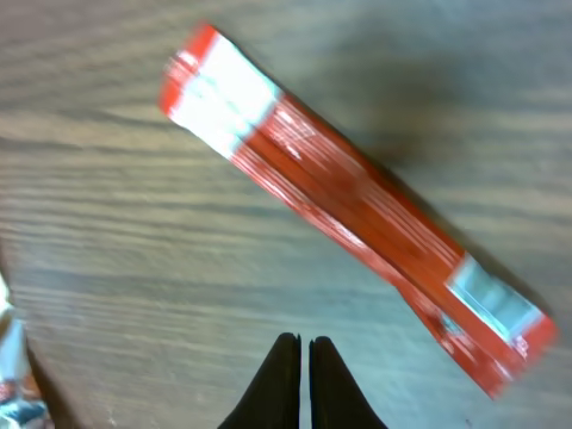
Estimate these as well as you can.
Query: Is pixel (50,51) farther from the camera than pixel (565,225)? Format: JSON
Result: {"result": true}
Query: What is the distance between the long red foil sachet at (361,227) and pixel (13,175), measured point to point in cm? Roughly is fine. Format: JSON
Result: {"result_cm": 15}
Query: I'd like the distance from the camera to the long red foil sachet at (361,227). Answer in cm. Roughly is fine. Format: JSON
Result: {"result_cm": 13}
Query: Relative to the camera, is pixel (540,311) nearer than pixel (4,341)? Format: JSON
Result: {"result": true}
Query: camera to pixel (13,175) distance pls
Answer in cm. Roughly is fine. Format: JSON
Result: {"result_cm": 17}
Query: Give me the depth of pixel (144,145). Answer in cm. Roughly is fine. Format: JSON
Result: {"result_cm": 15}
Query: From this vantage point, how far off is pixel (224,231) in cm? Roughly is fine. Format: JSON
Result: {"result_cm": 15}
